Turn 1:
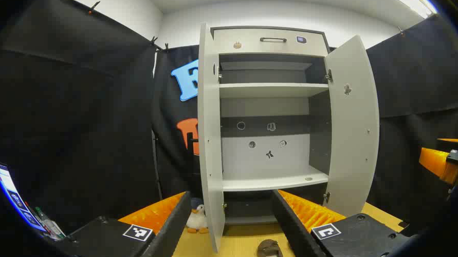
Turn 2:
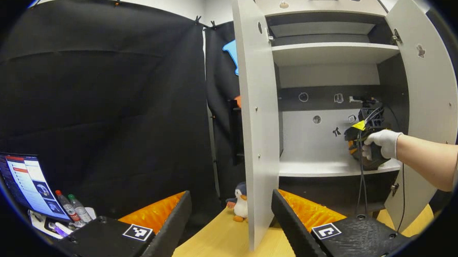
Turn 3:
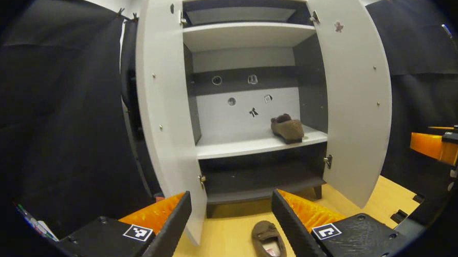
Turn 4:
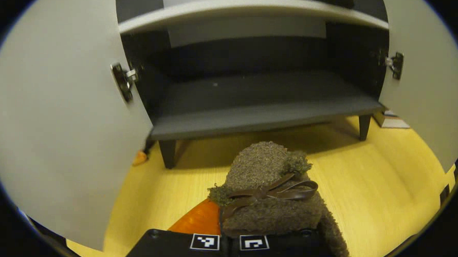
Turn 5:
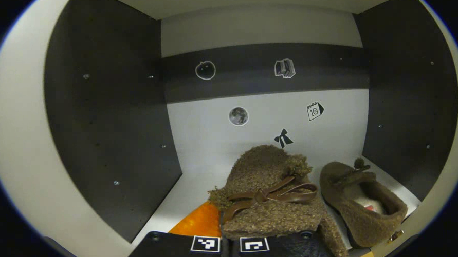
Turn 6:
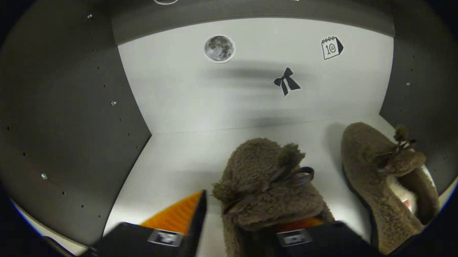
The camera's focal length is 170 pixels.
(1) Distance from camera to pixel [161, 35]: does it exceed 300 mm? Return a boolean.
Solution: False
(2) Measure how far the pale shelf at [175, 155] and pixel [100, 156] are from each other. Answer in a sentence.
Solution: The 3D distance between the pale shelf at [175, 155] and pixel [100, 156] comes to 123 mm.
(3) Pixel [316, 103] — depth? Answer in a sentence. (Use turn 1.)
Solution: Pixel [316, 103] lies at roughly 725 mm from the camera.
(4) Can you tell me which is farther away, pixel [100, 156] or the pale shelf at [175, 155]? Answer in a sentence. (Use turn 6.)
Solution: Ranking pixel [100, 156] and the pale shelf at [175, 155] by depth, the farther comes out as the pale shelf at [175, 155].
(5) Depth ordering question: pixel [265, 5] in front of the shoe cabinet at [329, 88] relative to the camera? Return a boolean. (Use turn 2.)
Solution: True
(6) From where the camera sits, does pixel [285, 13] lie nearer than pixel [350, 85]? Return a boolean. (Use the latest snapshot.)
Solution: True
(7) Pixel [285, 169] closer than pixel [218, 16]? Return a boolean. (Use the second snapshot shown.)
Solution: True
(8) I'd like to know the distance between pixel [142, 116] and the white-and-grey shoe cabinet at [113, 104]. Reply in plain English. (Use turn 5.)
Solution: Straight-line distance, pixel [142, 116] to the white-and-grey shoe cabinet at [113, 104]: 73 mm.
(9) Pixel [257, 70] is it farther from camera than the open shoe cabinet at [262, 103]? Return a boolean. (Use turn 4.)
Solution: True
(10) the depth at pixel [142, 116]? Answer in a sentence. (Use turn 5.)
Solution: The camera is separated from pixel [142, 116] by 253 mm.
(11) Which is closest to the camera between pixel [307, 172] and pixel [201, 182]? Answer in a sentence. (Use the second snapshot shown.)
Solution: Of pixel [307, 172] and pixel [201, 182], the shallower in depth is pixel [307, 172].
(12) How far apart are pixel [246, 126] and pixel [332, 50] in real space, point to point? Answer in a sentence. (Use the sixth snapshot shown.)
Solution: A straight line from pixel [246, 126] to pixel [332, 50] would be 215 mm long.
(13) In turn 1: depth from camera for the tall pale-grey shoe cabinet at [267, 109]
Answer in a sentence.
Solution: The tall pale-grey shoe cabinet at [267, 109] appears at a camera distance of 841 mm.
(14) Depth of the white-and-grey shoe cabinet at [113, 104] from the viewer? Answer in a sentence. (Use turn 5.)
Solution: The z-distance from the camera to the white-and-grey shoe cabinet at [113, 104] is 182 mm.
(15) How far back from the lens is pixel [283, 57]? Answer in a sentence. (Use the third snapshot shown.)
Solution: The distance from the camera to pixel [283, 57] comes out to 683 mm.
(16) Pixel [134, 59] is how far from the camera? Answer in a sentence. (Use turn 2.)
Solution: The depth of pixel [134, 59] is 697 mm.
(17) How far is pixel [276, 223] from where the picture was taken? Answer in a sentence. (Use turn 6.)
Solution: Looking through the camera, pixel [276, 223] is about 79 mm away.
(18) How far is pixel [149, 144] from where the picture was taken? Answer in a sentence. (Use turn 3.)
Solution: Looking through the camera, pixel [149, 144] is about 219 mm away.
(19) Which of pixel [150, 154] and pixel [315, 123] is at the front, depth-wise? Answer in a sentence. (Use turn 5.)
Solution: Weighing pixel [150, 154] against pixel [315, 123] for camera distance, the nearer is pixel [150, 154].
